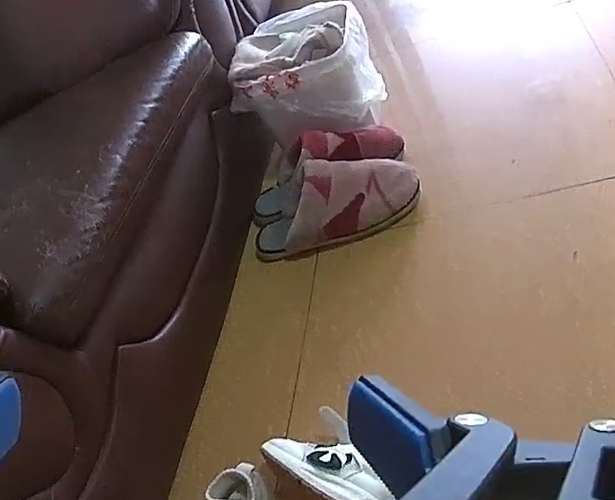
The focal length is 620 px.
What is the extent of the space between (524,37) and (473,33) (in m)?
0.110

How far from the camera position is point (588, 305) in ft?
2.063

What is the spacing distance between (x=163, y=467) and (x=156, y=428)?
0.153ft

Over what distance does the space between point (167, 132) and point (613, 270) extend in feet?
1.848

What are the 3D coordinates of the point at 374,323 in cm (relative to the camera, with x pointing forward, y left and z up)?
(74.8, -8.2, -8.7)

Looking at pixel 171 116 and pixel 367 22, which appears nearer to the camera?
pixel 171 116

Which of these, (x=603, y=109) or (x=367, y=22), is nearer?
(x=603, y=109)

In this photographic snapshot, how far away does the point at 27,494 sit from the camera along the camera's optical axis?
49.0 cm

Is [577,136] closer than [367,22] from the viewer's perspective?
Yes

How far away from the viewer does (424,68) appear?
1.076 m

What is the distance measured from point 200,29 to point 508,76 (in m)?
0.503

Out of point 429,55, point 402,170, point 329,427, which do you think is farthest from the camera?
point 429,55

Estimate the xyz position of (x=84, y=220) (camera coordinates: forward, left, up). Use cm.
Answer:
(62.0, 23.2, 3.2)

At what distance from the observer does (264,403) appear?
28.85 inches

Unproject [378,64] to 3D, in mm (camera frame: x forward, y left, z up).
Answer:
(1160, -144, 353)

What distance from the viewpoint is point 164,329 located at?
728mm

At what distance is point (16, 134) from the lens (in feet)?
2.771

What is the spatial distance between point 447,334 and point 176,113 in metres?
0.438

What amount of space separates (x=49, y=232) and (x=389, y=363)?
400mm

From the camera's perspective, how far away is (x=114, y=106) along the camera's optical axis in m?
0.759

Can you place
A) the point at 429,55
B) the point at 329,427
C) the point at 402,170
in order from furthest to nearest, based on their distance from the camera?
the point at 429,55 → the point at 402,170 → the point at 329,427

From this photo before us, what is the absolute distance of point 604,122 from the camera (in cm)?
79.3

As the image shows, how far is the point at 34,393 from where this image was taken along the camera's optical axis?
20.47 inches
